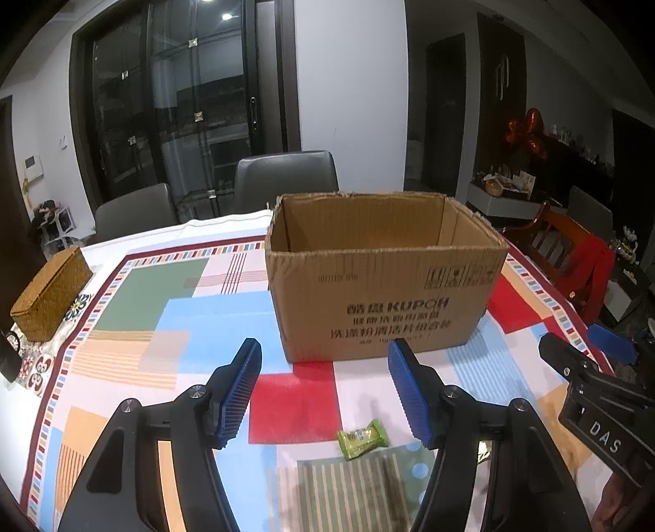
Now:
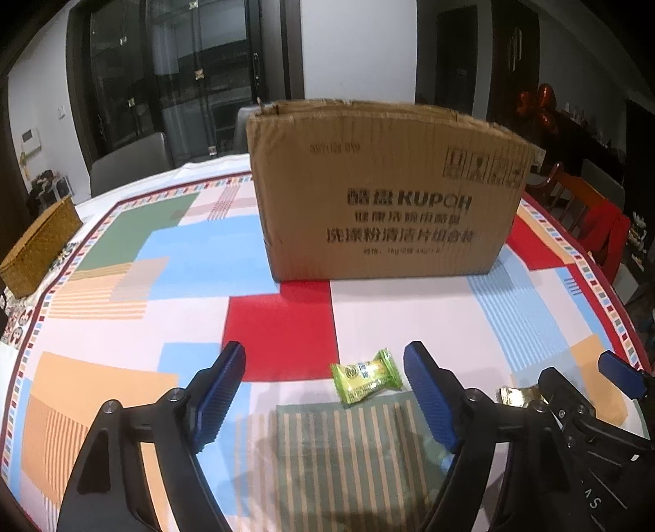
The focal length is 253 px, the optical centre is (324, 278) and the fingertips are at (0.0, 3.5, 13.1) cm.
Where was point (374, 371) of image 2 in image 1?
[368, 435]
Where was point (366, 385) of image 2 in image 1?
[363, 445]
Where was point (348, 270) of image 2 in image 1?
[348, 354]
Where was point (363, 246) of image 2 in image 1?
[359, 339]
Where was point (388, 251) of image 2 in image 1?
[380, 341]
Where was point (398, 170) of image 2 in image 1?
[388, 288]
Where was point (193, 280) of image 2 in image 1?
[216, 358]
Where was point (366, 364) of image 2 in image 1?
[362, 430]
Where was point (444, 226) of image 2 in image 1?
[425, 321]
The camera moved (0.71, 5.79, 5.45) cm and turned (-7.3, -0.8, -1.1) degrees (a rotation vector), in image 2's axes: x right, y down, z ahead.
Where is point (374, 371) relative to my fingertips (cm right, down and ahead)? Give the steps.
Same point in image 1: (368, 435)
Lens distortion: too large to triangulate
Estimated depth ~ 16.1 cm
Right of the camera ~ 3.4 cm
Down from the camera ~ 6.3 cm
From the fingertips = (right, down, depth) - fingertips = (3.4, 6.3, 16.1) - (0.0, 3.5, 13.1) = (3.4, 2.8, 3.0) cm
Between the fingers? no
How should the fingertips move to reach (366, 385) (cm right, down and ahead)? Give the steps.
Same point in image 1: (363, 445)
Lens distortion: too large to triangulate
Estimated depth ~ 15.7 cm
Right of the camera ~ 2.8 cm
Down from the camera ~ 7.2 cm
From the fingertips = (right, down, depth) - fingertips = (2.8, 7.2, 15.7) - (0.0, 3.5, 13.1) = (2.8, 3.7, 2.6) cm
Between the fingers? no
